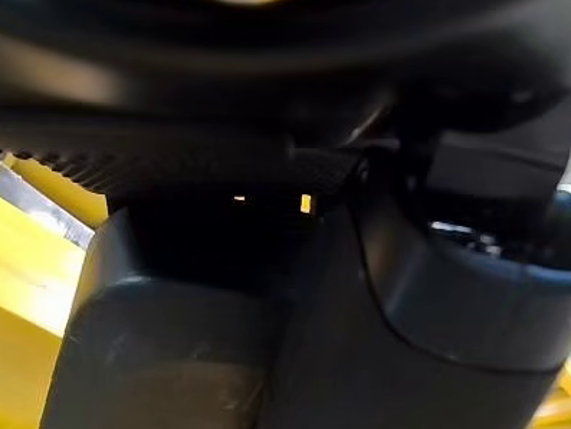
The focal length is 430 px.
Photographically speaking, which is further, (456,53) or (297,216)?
(297,216)

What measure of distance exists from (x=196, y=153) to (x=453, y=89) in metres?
0.04

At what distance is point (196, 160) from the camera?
6.8 cm

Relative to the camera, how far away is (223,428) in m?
0.08

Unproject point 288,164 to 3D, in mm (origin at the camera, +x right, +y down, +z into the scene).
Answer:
(0, -7, 69)

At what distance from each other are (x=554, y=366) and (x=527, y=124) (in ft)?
0.11

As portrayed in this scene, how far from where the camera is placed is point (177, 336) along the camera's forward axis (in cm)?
7.3

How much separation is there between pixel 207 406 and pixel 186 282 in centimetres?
2.7

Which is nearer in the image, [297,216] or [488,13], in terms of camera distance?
[488,13]

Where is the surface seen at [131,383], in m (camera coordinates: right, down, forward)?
(-0.028, 0.031, 0.075)

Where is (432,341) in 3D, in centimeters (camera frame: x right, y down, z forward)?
(2.0, 1.8, 6.1)

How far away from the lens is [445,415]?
64 mm

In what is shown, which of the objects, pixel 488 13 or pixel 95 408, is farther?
pixel 95 408

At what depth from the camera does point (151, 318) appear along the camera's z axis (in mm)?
71

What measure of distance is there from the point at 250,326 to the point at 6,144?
47mm

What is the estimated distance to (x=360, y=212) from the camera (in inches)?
2.60

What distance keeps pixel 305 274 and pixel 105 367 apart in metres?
0.04

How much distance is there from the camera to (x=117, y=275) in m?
0.07

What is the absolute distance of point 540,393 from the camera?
6.4 cm

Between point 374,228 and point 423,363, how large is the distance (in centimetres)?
2.1

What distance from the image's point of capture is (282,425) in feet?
0.24
